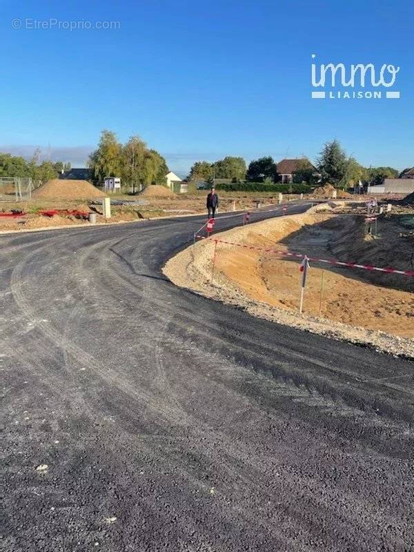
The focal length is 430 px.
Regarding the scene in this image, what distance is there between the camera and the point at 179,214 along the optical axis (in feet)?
119

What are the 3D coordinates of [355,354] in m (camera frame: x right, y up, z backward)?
(2.30, -1.21, -6.59)

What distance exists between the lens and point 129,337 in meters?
7.03

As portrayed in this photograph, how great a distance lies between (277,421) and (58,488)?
2286 mm

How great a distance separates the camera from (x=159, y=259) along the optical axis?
14.8 metres

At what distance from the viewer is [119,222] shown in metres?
27.6

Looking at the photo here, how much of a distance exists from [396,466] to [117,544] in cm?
257

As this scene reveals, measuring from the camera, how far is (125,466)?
3.86m

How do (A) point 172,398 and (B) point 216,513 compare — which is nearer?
(B) point 216,513

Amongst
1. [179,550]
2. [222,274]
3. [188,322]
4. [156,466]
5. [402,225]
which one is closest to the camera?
[179,550]

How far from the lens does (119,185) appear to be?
68.7 metres

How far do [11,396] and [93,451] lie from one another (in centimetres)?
161

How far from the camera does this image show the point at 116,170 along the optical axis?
7438 cm

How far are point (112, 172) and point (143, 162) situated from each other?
19.0 ft

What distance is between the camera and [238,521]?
3.23 meters

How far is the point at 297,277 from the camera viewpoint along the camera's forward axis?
18.2 meters

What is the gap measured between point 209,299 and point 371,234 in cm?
1820

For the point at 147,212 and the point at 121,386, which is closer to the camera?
the point at 121,386

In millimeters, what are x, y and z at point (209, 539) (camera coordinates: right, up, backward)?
(17, -1893, -3064)

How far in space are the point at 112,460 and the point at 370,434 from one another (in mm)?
2628

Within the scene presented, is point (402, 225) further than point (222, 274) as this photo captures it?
Yes

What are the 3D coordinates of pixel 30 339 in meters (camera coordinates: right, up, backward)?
(-2.83, -1.02, -6.84)

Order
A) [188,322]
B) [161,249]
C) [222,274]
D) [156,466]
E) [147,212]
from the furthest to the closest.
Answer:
[147,212] > [161,249] > [222,274] > [188,322] > [156,466]
